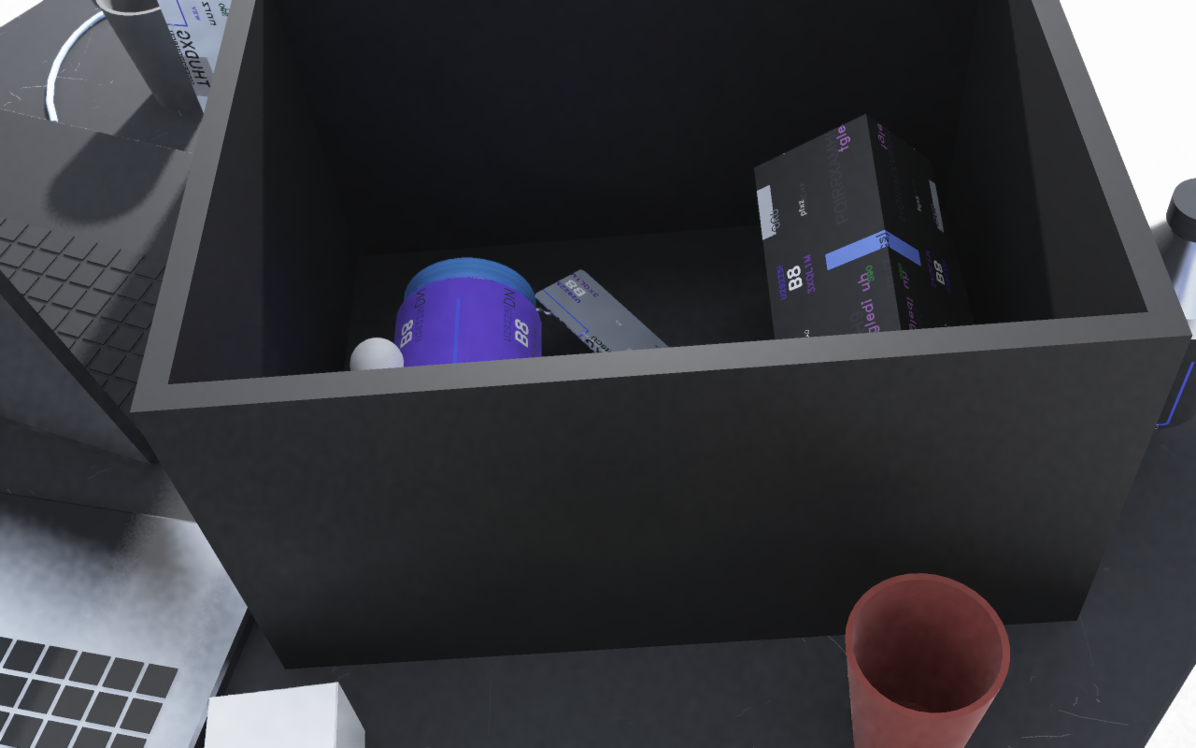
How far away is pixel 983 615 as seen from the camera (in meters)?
0.558

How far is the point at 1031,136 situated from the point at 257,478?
390mm

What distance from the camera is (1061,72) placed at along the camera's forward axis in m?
0.584

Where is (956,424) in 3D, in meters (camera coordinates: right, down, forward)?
(0.142, 0.020, 0.528)

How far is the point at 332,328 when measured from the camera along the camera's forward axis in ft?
2.550

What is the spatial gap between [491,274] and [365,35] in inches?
5.75

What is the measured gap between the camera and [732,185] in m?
0.817

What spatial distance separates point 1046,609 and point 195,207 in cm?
44.3

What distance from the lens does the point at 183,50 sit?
2.857 feet

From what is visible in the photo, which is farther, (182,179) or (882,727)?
(182,179)

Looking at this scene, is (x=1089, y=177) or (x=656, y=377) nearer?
(x=656, y=377)

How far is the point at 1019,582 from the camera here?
62.9 centimetres

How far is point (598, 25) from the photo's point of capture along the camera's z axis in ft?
2.368

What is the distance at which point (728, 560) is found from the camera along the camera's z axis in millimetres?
607

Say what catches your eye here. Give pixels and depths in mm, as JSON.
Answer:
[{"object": "card", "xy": [596, 315], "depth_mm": 767}]

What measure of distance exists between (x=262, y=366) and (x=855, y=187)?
1.007 feet

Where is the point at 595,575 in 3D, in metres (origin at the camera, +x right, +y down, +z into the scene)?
(-0.001, 0.093, 0.614)
